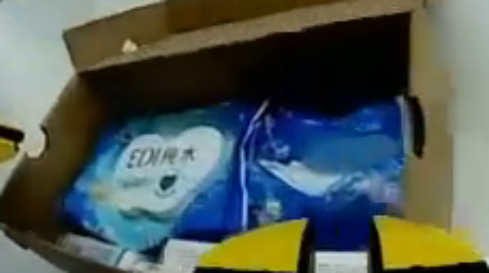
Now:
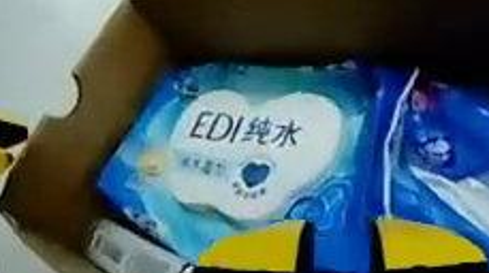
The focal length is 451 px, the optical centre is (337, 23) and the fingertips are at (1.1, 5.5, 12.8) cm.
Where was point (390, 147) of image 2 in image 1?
[245, 148]
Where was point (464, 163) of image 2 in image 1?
[296, 154]
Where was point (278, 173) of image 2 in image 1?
[182, 179]
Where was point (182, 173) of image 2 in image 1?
[122, 192]
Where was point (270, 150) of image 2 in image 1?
[177, 166]
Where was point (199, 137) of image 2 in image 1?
[132, 167]
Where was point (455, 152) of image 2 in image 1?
[292, 149]
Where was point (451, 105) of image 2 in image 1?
[289, 121]
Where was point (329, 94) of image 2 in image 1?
[214, 125]
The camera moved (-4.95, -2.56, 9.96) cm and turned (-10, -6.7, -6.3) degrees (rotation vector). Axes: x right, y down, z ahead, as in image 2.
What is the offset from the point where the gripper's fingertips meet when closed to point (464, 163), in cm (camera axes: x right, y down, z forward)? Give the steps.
Same point in image 1: (296, 154)
Lens distortion: too large to triangulate
Depth by eye ≈ 15.7 cm
Right of the camera ≈ 4.7 cm
Down from the camera ≈ 5.2 cm
Offset = (right, down, depth) − fingertips = (4.7, 5.2, 15.7) − (1.1, 5.5, 12.8) = (3.6, -0.3, 2.9) cm
Between the fingers? no
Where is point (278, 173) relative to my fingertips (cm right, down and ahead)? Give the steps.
Same point in image 1: (182, 179)
Lens distortion: too large to triangulate
Depth by eye ≈ 19.5 cm
Right of the camera ≈ -2.7 cm
Down from the camera ≈ 6.8 cm
Offset = (right, down, depth) − fingertips = (-2.7, 6.8, 19.5) − (1.1, 5.5, 12.8) = (-3.8, 1.3, 6.7) cm
Between the fingers? no
